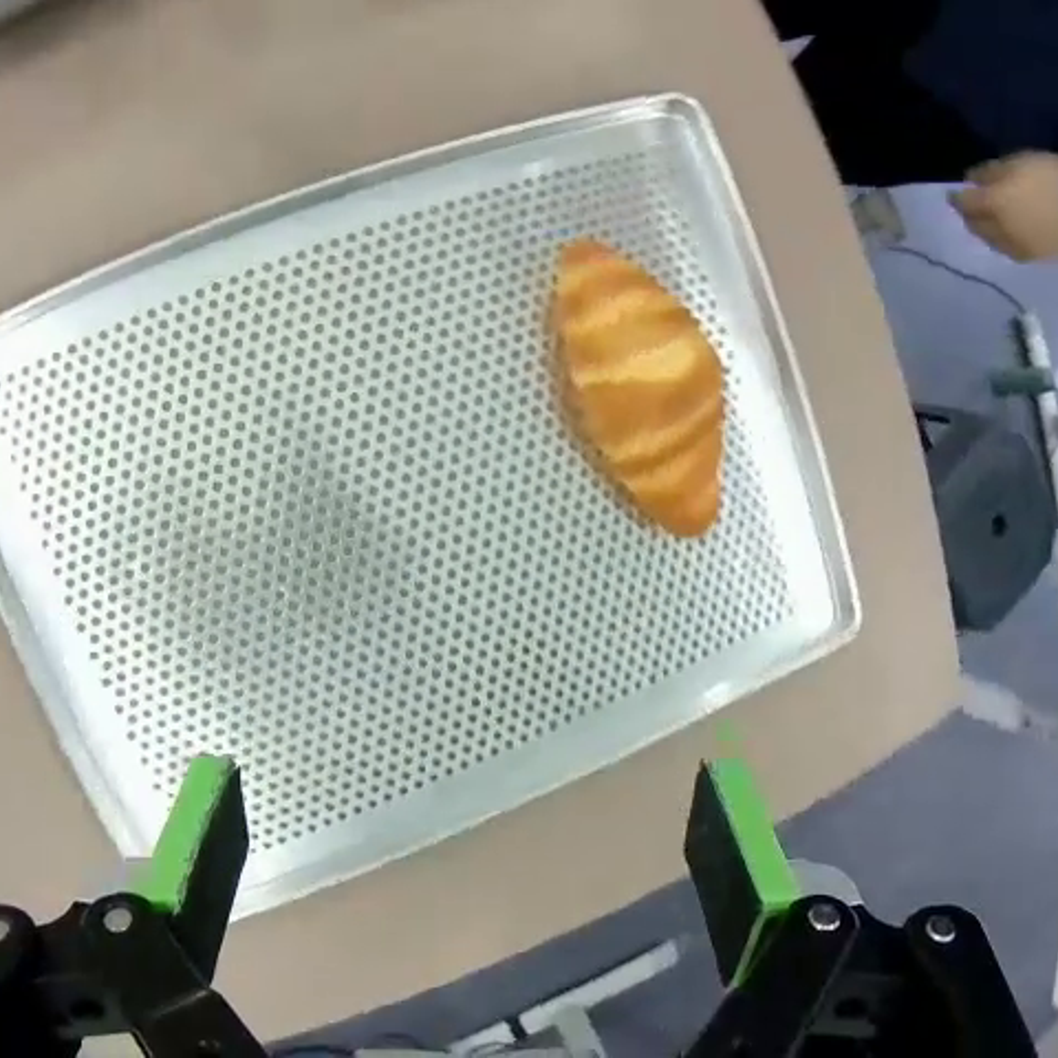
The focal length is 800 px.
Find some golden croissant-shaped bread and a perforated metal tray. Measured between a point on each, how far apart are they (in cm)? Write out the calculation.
Golden croissant-shaped bread: at (642, 413), depth ≈ 33.7 cm
Perforated metal tray: at (314, 530), depth ≈ 35.6 cm
Offset across the image ≈ 15.3 cm
Depth offset = 35.6 - 33.7 = 1.9 cm
Total distance = sqrt(offset across the image^2 + depth offset^2) = sqrt(15.3^2 + 1.9^2) = 15.4 cm
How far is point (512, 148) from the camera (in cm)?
35.3
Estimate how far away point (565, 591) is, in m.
0.384
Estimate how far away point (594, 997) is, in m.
1.448
